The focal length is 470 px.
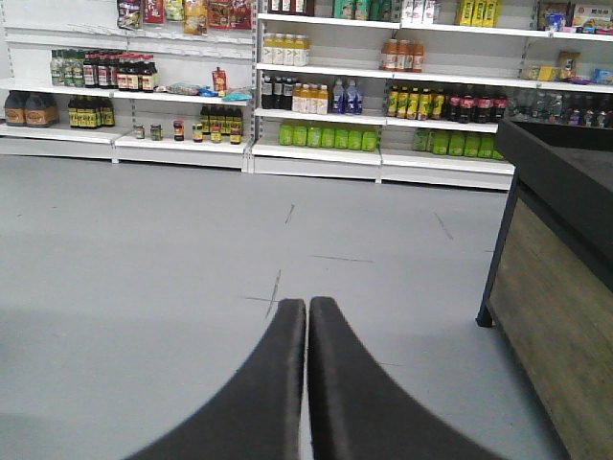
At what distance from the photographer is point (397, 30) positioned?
322.5cm

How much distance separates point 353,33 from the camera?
328.5 cm

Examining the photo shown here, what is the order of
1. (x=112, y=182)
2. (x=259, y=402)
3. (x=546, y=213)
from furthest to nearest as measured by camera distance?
1. (x=112, y=182)
2. (x=546, y=213)
3. (x=259, y=402)

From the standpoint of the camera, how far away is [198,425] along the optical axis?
6.6 centimetres

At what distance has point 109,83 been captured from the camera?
329.4 cm

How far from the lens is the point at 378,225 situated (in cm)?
257.7

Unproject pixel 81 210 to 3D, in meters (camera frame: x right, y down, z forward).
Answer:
(-1.176, -0.027, 2.528)

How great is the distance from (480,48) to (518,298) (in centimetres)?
234.4

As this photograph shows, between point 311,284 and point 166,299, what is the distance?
0.579 meters

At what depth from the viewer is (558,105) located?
308.0cm

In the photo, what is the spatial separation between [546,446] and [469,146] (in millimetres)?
2414

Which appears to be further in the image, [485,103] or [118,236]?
[485,103]

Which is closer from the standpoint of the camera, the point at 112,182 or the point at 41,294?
the point at 41,294

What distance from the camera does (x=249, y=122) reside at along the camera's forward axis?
359.0cm

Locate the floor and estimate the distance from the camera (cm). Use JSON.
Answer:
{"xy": [144, 287], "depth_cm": 186.7}

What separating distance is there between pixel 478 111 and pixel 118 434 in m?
2.861

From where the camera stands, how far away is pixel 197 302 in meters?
1.799

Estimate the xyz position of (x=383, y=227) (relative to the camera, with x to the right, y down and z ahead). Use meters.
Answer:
(0.427, 0.066, 2.555)
